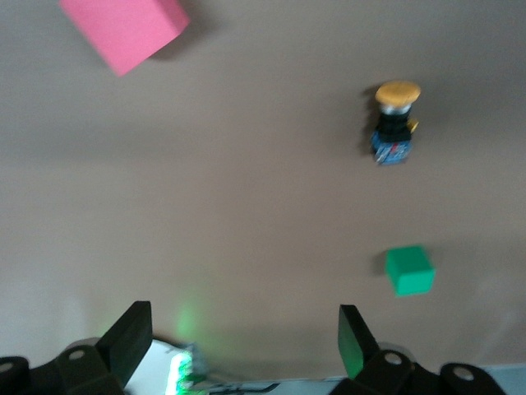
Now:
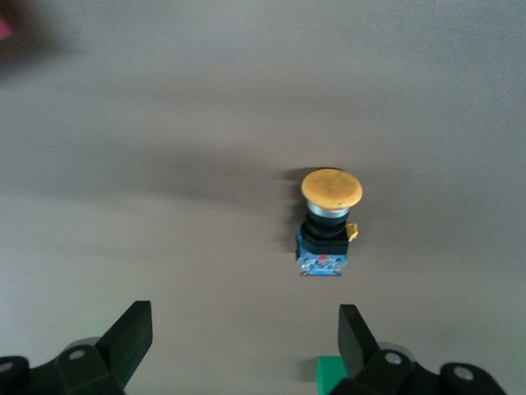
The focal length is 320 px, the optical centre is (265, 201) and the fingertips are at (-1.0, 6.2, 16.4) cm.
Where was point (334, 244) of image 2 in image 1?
[401, 136]
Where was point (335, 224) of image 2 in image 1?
[402, 118]
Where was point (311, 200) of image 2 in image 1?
[384, 101]
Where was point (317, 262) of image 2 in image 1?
[389, 153]
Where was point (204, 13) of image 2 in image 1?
out of view
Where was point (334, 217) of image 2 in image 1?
[400, 114]
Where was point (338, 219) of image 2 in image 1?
[403, 114]
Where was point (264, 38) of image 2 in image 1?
out of view
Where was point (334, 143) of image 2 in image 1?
[397, 61]
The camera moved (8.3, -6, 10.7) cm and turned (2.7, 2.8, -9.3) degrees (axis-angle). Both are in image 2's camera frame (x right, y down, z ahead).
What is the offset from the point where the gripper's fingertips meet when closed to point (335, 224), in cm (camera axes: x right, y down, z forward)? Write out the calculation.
Match in image 1: (402, 118)
Lens distortion: small
Without the rotation = (402, 118) rotated by (-2.7, -2.8, 9.3) degrees = (393, 157)
Shift in y = 157 − 224 = -67 px
Pixels from centre = 157 − 201 = -44 px
Depth = (focal length × move down − pixels from centre × move ahead) ÷ shift = (320 × (-6) − (-44) × 10.7) ÷ (-67) = (-1920 − (-470.8)) ÷ (-67) = -1449.2 ÷ (-67) = 21.6 cm
Right of the camera = (x − centre x) × depth ÷ focal length = (335 − 265) × 21.6 ÷ 320 = 4.7 cm
Down from the camera = (y − centre y) × depth ÷ focal length = (224 − 201) × 21.6 ÷ 320 = 1.6 cm
Offset = (right, down, depth) − fingertips = (4.7, 1.6, 21.6) − (-1.0, 6.2, 16.4) = (5.7, -4.6, 5.2) cm
Between the fingers? no
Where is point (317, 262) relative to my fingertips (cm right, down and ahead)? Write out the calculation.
Match in image 1: (389, 153)
Lens distortion: small
Without the rotation = (389, 153) rotated by (-2.7, -2.8, 9.3) degrees = (376, 188)
Shift in y = 188 − 262 = -74 px
Pixels from centre = 188 − 201 = -13 px
Depth = (focal length × move down − pixels from centre × move ahead) ÷ shift = (320 × (-6) − (-13) × 10.7) ÷ (-74) = (-1920 − (-139.1)) ÷ (-74) = -1780.9 ÷ (-74) = 24.1 cm
Right of the camera = (x − centre x) × depth ÷ focal length = (317 − 265) × 24.1 ÷ 320 = 3.9 cm
Down from the camera = (y − centre y) × depth ÷ focal length = (262 − 201) × 24.1 ÷ 320 = 4.6 cm
Offset = (right, down, depth) − fingertips = (3.9, 4.6, 24.1) − (-1.0, 6.2, 16.4) = (4.9, -1.6, 7.7) cm
Between the fingers? no
